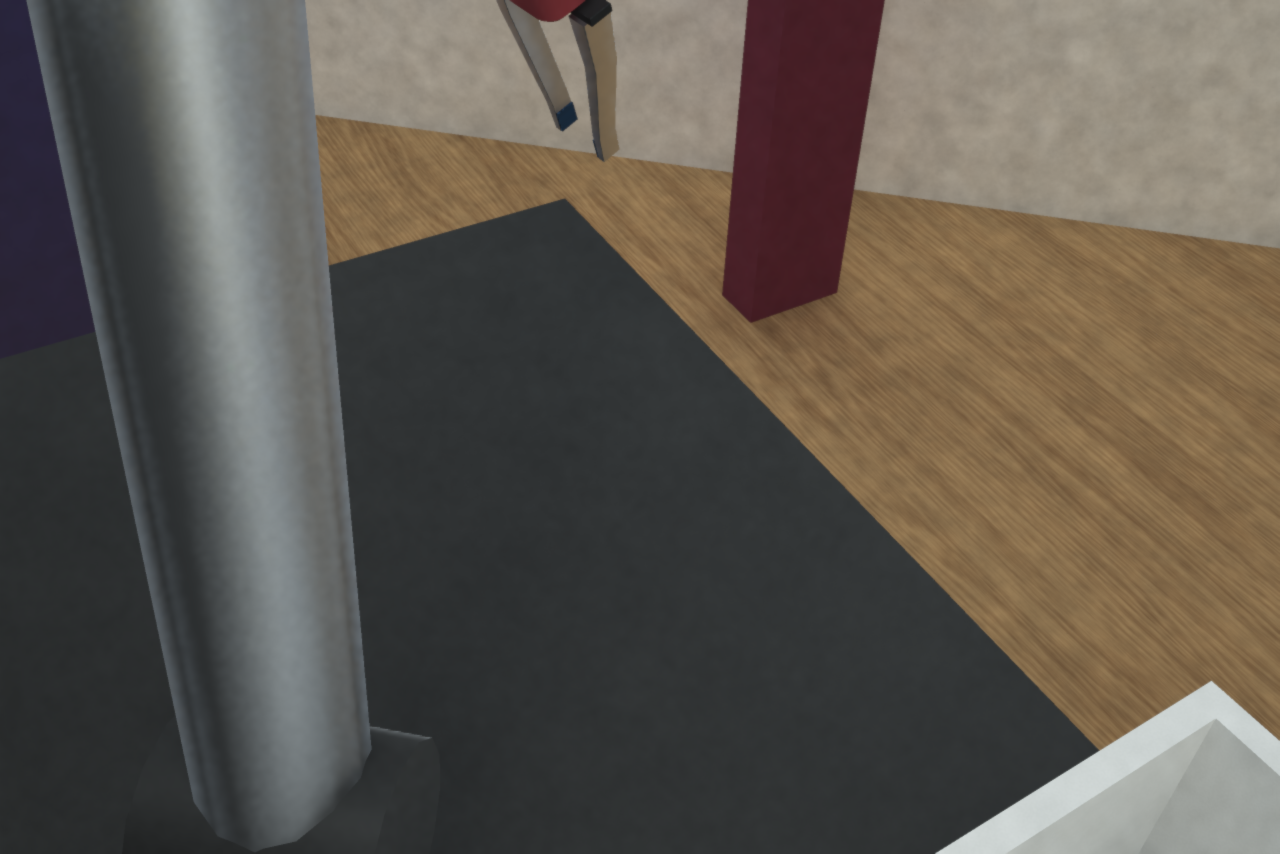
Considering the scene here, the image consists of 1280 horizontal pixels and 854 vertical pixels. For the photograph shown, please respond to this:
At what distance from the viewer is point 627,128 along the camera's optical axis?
272.3cm

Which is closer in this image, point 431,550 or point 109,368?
point 109,368

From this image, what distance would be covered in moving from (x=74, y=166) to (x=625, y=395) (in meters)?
0.615

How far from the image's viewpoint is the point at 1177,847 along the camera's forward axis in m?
0.482

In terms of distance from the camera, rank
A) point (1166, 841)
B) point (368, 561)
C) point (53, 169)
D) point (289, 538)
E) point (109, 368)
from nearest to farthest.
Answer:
point (109, 368)
point (289, 538)
point (1166, 841)
point (368, 561)
point (53, 169)

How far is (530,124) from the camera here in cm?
276.9

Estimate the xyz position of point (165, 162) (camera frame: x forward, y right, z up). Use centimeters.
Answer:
(28.4, -10.6, 5.9)

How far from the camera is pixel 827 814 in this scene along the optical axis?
0.655 meters

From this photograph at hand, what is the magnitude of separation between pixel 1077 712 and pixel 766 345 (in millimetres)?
866

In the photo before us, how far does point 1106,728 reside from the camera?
1.711 meters

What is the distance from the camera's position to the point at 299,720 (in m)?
0.390

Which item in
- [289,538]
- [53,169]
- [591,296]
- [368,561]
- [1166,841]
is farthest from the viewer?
[53,169]

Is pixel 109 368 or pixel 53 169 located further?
pixel 53 169

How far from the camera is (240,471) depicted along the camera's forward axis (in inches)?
13.11

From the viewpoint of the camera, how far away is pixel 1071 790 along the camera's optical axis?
1.374 ft

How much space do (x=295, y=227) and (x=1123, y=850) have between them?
0.385m

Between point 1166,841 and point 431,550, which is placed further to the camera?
point 431,550

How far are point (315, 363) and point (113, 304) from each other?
5.2cm

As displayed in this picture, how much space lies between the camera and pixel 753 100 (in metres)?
2.091

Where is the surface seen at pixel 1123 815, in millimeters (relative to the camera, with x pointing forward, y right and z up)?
(454, 173, -139)

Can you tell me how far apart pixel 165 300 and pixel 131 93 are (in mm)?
51

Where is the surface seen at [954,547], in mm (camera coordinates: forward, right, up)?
(1947, 483, -185)

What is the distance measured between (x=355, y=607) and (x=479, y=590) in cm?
36.3
